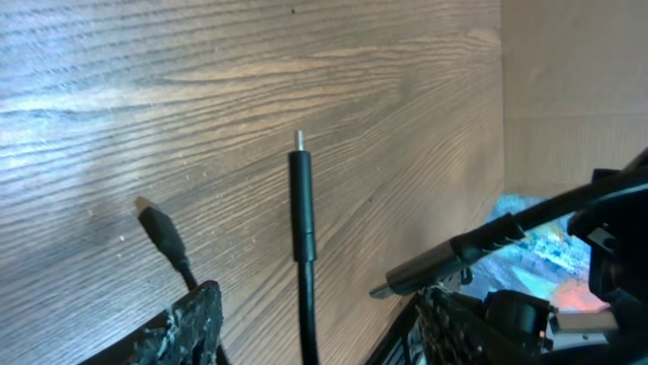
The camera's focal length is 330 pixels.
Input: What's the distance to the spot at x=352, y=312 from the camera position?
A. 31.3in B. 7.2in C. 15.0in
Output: C. 15.0in
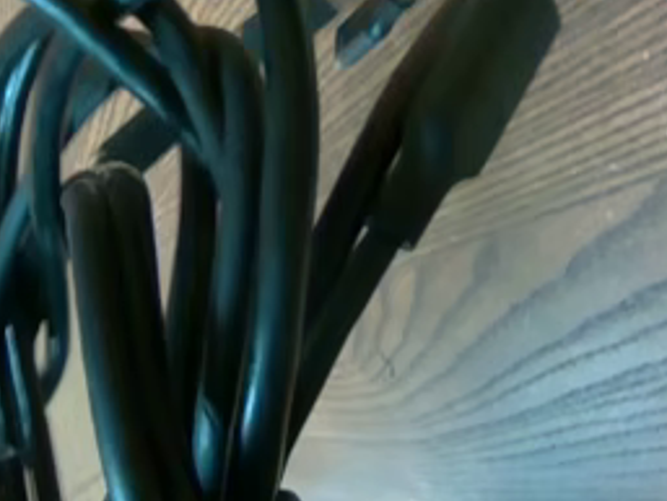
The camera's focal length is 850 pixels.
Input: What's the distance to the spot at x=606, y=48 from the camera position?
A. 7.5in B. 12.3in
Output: A. 7.5in
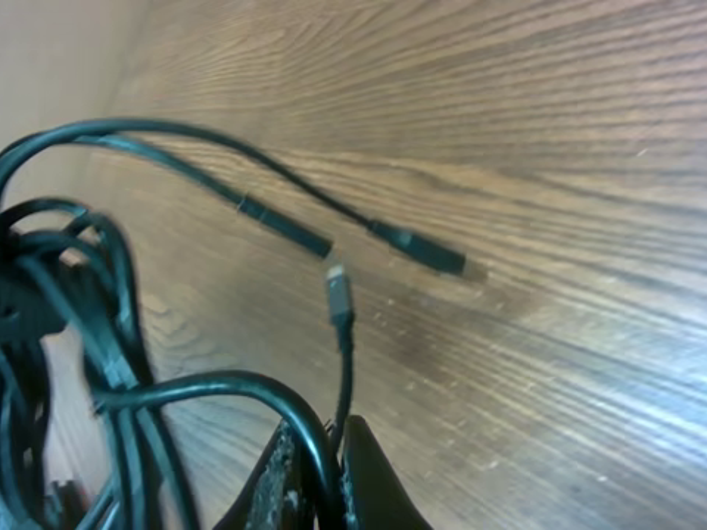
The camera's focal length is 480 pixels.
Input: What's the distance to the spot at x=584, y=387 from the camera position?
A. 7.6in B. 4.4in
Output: A. 7.6in
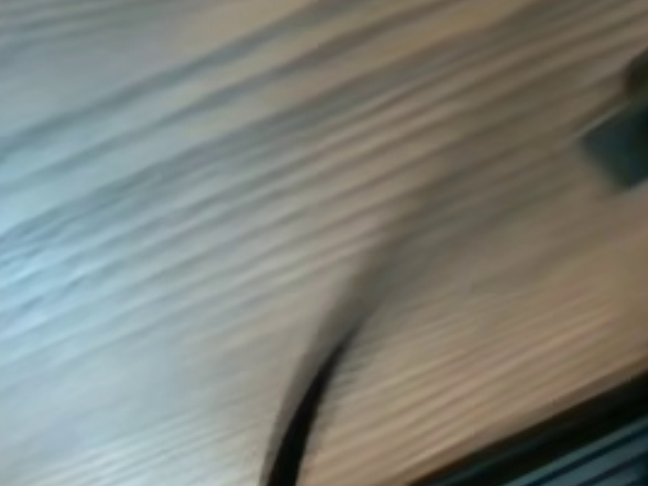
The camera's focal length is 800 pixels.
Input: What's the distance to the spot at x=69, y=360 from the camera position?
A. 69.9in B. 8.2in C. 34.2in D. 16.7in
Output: B. 8.2in
